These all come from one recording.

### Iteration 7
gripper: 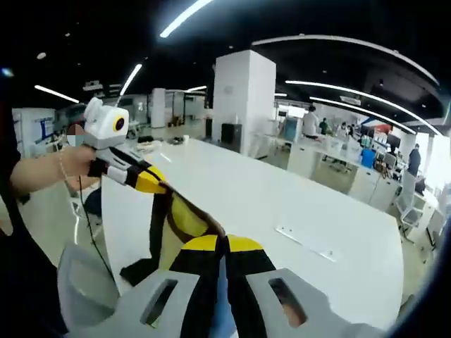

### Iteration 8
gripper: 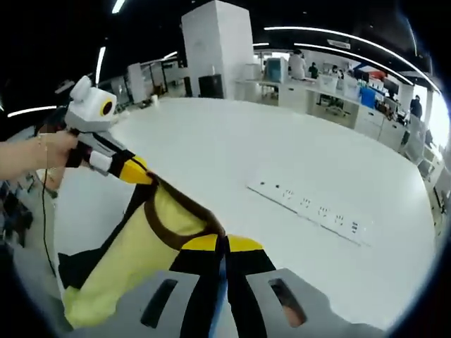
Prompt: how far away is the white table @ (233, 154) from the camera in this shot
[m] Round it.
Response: 0.4

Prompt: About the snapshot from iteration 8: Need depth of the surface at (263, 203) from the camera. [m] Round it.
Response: 0.3

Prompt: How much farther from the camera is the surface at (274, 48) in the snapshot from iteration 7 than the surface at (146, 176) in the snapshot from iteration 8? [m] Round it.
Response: 2.1

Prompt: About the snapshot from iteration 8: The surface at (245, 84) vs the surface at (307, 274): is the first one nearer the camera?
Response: Nope.

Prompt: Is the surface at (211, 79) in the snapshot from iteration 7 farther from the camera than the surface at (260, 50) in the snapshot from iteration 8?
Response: Nope.

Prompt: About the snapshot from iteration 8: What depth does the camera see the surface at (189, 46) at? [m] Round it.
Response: 2.2

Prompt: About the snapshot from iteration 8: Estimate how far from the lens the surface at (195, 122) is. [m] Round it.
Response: 0.7

